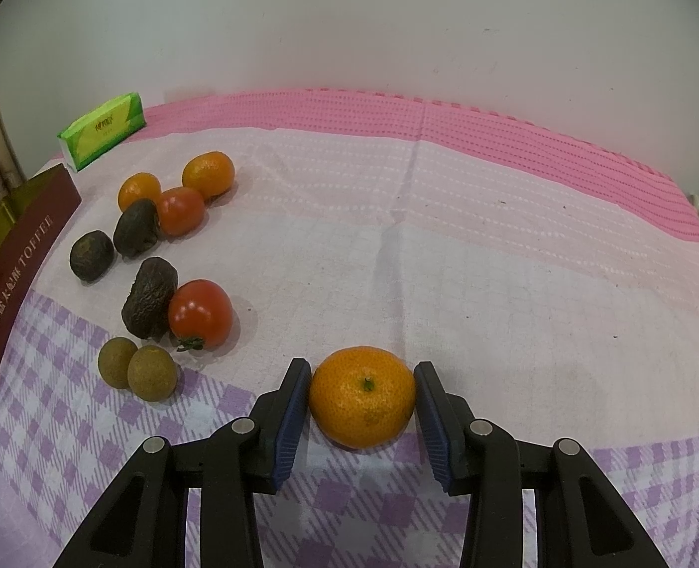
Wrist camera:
### In this picture, how far from the camera is the spot at pixel (525, 436)?
A: 60 mm
B: 104 mm
B

### What depth would a depth sensor at the camera report for the spot at pixel (329, 502)?
A: 92 mm
B: 147 mm
A

### How far off is the spot at pixel (420, 190) from whoever took this picture?
A: 103 mm
B: 209 mm
C: 297 mm
D: 146 mm
B

### Is the spot at pixel (245, 113) nearer the camera than the spot at pixel (592, 289) is?
A: No
B: Yes
A

